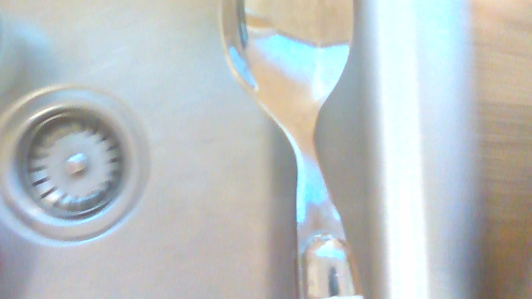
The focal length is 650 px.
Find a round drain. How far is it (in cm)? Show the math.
Location: (68, 165)
Opposite edges: (57, 240), (79, 89)
Span in the image = √((79 - 57)² + (240 - 89)²) = 153 px
Real span ≈ 11.0 cm
Distance = focal length · real span / span in the image = 650 · 11.0 / 153 = 46.7 cm
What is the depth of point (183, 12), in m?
0.499
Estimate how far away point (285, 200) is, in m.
0.471
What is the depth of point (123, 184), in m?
0.476
